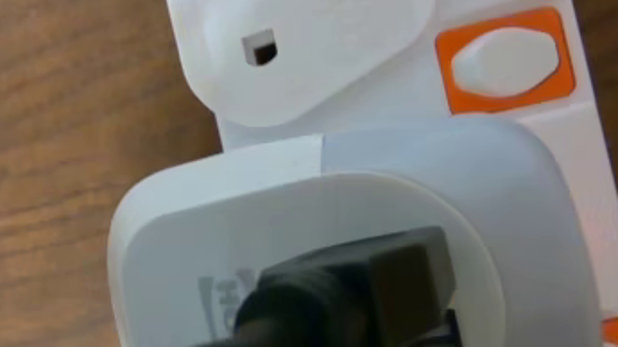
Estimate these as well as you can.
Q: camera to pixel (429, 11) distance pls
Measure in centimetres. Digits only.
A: 10.3
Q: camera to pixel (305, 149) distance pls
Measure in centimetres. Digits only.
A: 8.0
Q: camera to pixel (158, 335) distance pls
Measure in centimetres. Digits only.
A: 8.0
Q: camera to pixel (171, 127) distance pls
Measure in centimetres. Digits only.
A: 14.3
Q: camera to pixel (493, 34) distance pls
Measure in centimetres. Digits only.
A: 10.5
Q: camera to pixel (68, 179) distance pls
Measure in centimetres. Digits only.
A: 15.0
